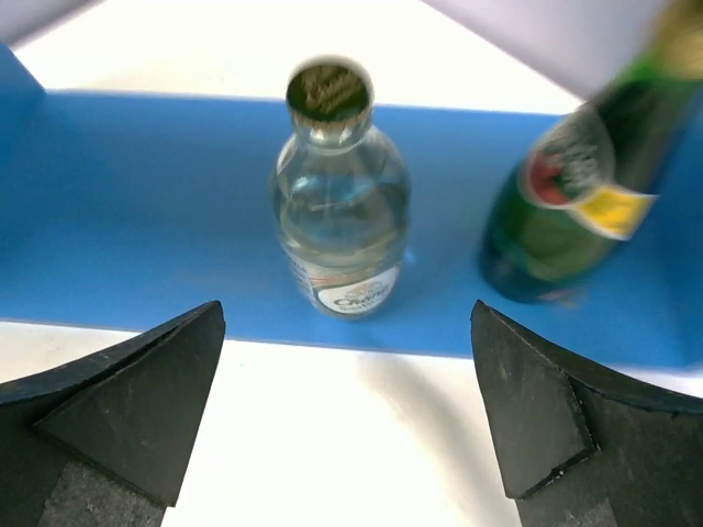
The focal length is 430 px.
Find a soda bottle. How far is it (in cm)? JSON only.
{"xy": [341, 183], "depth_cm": 16.3}
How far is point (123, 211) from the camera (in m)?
0.316
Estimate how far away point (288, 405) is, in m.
0.265
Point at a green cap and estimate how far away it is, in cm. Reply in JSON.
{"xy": [331, 90], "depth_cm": 13.3}
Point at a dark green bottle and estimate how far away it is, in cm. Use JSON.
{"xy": [577, 198], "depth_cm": 18.1}
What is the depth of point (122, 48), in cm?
39.9
